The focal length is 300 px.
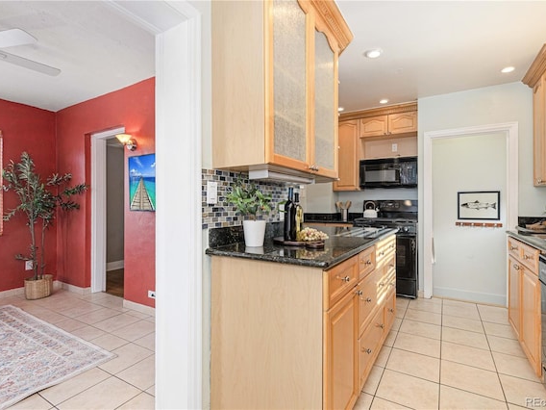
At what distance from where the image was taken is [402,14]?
2.10m

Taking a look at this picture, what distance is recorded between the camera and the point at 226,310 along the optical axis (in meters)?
1.53

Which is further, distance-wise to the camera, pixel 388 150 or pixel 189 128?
pixel 388 150

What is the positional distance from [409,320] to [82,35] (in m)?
3.80

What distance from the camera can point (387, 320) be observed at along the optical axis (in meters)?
2.36

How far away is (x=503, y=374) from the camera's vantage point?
1995 mm

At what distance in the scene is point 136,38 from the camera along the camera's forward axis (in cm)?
237

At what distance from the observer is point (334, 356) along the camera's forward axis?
1306mm

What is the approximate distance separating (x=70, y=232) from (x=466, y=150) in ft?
17.6

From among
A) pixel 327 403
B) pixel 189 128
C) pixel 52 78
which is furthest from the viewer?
pixel 52 78

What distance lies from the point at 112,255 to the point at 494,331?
5.75 metres

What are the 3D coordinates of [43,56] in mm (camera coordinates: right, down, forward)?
(-2039, -1324, 2707)

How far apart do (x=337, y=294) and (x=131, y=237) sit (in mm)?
2764

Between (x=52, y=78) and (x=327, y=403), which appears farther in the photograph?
(x=52, y=78)

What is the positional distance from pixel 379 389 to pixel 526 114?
3.23 metres

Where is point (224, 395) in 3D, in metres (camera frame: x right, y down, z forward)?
(-0.25, 0.97, 1.52)

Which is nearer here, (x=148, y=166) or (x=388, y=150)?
(x=148, y=166)

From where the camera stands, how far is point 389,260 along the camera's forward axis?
7.98 feet

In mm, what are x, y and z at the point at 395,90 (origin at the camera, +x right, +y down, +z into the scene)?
(1438, -1333, 3457)

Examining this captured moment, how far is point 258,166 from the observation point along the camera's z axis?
158 cm

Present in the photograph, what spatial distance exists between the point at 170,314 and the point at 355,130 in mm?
3625

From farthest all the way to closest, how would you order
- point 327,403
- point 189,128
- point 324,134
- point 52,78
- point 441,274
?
point 441,274 > point 52,78 > point 324,134 > point 189,128 > point 327,403

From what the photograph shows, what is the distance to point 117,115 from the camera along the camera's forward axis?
3.52 metres
